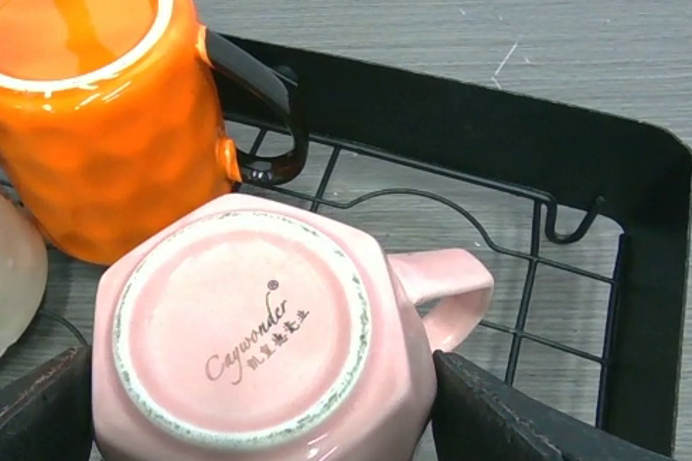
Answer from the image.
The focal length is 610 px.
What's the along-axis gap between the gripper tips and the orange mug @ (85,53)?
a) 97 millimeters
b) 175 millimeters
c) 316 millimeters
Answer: a) 97 millimeters
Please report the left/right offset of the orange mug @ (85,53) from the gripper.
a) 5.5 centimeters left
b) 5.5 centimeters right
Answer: a) 5.5 centimeters left
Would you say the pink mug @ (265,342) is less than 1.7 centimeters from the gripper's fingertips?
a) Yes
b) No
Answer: b) No
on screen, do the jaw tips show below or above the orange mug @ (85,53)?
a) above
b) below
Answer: b) below
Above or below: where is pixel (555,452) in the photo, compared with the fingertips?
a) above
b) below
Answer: b) below
